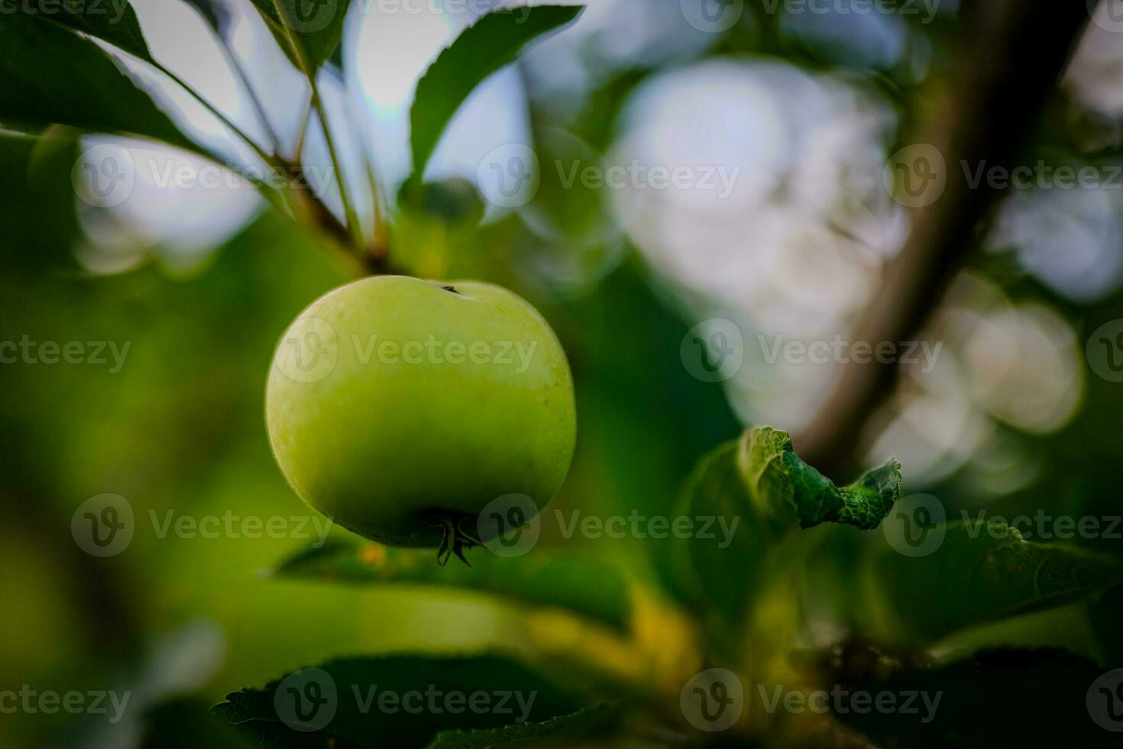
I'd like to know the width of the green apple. Around 4.8 cm.
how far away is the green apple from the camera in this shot Around 16.1 cm.
